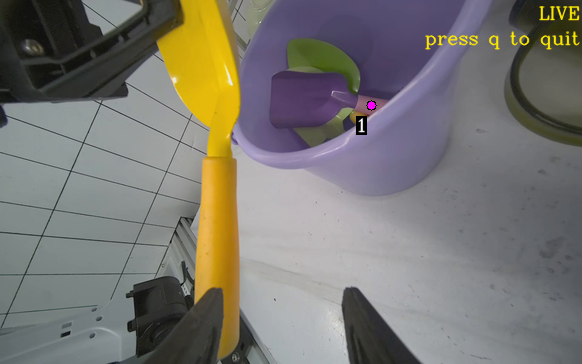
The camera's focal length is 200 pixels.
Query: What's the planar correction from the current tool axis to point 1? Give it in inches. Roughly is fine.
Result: right by 4 inches / up by 2 inches
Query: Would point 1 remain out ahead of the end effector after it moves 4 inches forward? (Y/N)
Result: Y
